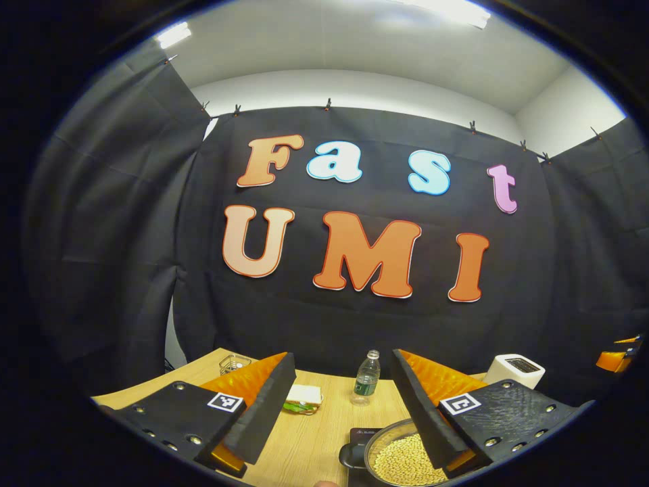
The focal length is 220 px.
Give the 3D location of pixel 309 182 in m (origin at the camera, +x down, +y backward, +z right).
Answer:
(-0.265, -0.804, -0.062)

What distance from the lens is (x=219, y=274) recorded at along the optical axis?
2.726 feet

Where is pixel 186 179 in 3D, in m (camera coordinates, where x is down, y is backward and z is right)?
(-0.358, -0.872, -0.690)

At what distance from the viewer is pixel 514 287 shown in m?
0.617

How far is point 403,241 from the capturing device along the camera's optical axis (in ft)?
2.393

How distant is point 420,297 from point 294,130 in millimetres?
945

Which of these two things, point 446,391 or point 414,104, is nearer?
point 446,391

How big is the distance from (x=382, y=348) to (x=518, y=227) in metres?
0.816

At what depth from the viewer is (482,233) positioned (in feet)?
2.219

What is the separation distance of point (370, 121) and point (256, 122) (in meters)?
0.556

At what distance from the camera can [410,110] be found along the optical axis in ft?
2.891

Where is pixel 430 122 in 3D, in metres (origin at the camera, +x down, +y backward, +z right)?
(-0.654, -0.770, 0.481)

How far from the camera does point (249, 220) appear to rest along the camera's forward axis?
2.708 ft

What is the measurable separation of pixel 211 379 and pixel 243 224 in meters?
0.659

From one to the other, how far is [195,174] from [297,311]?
86.4cm

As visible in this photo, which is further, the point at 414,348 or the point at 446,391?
the point at 414,348

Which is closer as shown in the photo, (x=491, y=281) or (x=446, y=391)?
(x=446, y=391)

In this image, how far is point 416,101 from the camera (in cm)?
88.9

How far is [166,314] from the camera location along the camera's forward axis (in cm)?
74.0

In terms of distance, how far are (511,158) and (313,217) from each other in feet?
3.328

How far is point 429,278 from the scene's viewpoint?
0.698 meters

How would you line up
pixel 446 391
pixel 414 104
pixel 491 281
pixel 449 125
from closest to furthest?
pixel 446 391
pixel 491 281
pixel 449 125
pixel 414 104

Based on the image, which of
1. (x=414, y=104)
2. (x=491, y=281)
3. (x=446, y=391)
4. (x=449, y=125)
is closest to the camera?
(x=446, y=391)
